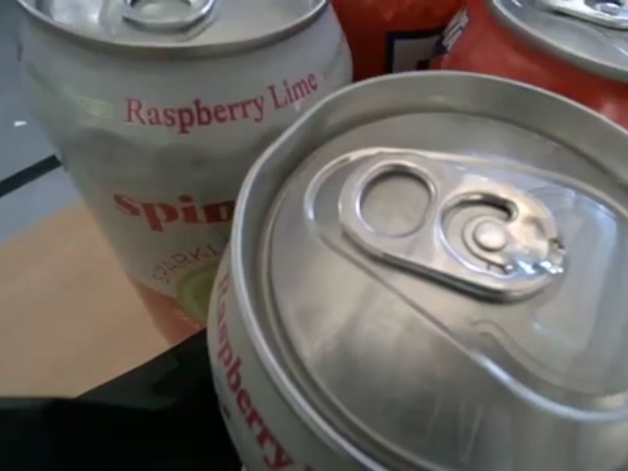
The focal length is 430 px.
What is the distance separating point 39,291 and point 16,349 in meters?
0.023

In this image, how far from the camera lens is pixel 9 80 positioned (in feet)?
5.834

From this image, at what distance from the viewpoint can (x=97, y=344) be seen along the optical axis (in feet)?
0.515

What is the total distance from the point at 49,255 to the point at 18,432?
16.2 centimetres

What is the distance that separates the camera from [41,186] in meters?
1.451

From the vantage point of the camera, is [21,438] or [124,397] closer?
[21,438]

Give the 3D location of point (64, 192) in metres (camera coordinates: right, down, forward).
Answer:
(-0.807, -0.138, 1.438)

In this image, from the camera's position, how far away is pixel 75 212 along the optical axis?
0.192 m

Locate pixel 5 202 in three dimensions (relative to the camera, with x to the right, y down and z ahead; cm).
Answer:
(-96.8, -10.5, 140.7)

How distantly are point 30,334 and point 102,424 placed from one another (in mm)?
139

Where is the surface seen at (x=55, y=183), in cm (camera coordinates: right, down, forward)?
(-84.9, -17.0, 146.1)

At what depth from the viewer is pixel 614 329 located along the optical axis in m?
0.056

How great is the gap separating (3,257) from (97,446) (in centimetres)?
16.7

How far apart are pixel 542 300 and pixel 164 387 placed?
0.056m

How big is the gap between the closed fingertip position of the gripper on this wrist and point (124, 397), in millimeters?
65

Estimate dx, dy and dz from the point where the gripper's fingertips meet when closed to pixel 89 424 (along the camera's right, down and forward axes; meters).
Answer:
(-0.041, -0.001, -0.065)

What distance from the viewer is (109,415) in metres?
0.046

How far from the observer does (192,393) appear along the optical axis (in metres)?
0.064

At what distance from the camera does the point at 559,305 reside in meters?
0.057

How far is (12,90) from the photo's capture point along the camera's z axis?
174.0 cm
